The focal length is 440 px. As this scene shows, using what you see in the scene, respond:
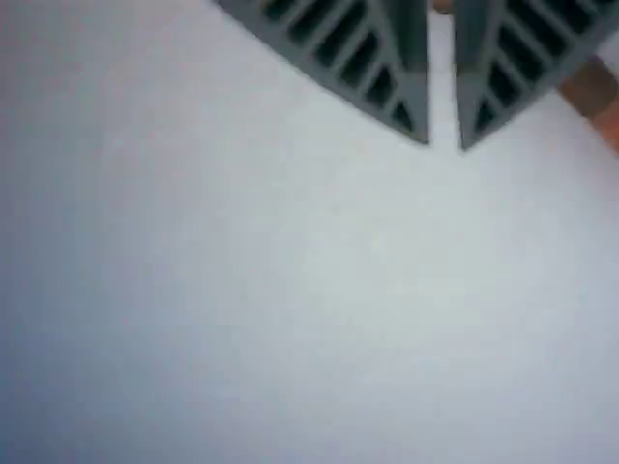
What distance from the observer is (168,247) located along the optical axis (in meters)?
0.197

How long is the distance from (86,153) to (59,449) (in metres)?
0.136

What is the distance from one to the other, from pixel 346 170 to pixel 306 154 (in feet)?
0.073

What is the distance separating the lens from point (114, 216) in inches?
8.09

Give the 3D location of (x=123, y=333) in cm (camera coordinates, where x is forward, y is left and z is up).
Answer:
(17.8, 7.1, -4.3)

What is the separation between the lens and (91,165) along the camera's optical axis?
0.220 metres

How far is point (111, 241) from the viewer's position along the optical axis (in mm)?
199

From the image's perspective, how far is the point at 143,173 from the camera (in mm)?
217

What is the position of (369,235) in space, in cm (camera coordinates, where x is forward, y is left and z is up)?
(19.8, -3.2, -0.4)

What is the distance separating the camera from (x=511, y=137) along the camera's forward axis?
221 mm

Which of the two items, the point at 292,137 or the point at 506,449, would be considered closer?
the point at 506,449

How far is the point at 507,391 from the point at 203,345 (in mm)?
118

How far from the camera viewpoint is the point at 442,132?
0.223 meters

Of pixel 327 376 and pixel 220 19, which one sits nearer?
pixel 327 376

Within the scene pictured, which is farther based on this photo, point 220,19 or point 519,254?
point 220,19

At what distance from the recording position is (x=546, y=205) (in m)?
0.203

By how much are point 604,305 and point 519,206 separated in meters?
0.053

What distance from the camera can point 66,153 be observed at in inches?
8.80

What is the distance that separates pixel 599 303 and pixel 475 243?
53 millimetres

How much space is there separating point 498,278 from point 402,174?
64 millimetres

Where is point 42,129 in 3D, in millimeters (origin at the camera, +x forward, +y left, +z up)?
(232, 135, 51)
